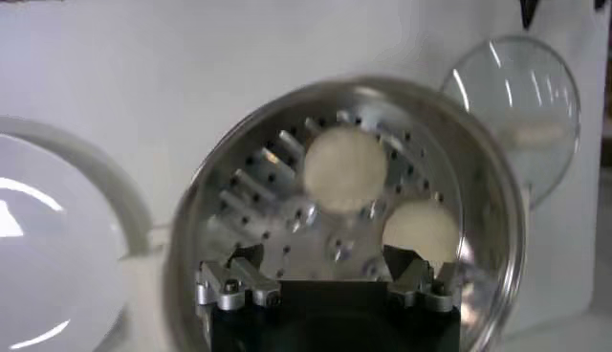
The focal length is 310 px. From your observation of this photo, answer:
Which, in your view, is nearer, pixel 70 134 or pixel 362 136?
pixel 362 136

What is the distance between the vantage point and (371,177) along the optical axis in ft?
0.919

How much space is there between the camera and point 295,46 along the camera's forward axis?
1.344ft

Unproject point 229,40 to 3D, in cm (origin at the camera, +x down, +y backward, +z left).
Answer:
(-17.1, -39.1, 10.1)

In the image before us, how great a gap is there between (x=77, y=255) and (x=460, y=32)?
0.601 m

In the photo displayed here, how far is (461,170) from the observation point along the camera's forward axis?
1.043 ft

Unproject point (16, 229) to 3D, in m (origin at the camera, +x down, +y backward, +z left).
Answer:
(0.061, -0.366, 0.345)

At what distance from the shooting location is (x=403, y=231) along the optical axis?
305 millimetres

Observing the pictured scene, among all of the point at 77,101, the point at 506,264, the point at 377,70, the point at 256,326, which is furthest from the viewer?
the point at 377,70

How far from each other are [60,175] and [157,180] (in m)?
0.103

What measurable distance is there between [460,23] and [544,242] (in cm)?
41.3

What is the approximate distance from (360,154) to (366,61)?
21.1 cm

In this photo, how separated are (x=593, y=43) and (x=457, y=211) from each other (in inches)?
17.11

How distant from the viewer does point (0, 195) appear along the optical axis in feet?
1.171

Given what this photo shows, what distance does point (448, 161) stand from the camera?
325 mm

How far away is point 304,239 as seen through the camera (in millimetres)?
307

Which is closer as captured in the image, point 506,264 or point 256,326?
point 256,326

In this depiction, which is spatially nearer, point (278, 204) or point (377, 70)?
point (278, 204)

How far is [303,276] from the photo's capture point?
312 millimetres

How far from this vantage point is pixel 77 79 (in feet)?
1.183

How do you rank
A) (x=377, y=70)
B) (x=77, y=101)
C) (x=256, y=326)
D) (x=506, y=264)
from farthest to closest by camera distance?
(x=377, y=70) → (x=77, y=101) → (x=506, y=264) → (x=256, y=326)

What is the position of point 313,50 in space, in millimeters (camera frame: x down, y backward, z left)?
(-169, -416, -5)

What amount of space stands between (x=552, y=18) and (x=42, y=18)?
0.696 meters
